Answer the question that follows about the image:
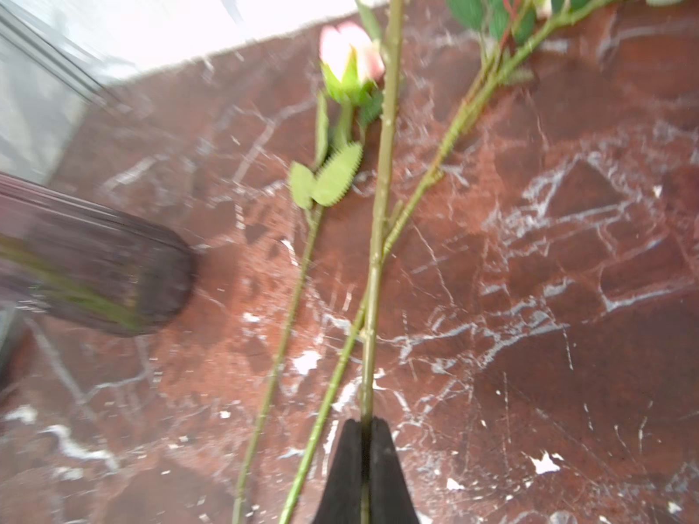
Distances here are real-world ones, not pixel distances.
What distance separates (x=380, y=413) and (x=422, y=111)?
23.4 cm

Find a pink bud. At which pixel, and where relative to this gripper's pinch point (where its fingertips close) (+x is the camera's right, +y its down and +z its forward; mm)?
(345, 48), offset (-6, -224, 163)

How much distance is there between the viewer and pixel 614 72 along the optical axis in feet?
0.682

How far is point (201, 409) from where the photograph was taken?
0.246 metres

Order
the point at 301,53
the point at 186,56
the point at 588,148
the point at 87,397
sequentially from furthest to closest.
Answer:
the point at 186,56, the point at 301,53, the point at 87,397, the point at 588,148

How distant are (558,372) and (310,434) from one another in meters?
0.161

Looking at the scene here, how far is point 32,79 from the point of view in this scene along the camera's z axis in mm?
547

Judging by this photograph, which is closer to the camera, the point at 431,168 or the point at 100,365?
the point at 431,168

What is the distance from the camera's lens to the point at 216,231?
0.310m

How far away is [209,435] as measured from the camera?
0.235m

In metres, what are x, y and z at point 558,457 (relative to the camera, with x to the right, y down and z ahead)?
(0.112, 0.098, 0.151)

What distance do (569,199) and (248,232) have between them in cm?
26.5

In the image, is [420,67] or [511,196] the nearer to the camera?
[511,196]

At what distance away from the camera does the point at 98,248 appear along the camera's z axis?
23.1cm

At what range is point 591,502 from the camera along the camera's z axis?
0.463 feet

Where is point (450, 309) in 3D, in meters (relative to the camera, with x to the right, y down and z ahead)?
(0.068, 0.031, 0.197)

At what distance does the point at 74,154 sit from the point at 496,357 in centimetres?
66.4

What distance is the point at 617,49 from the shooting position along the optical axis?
0.212 m
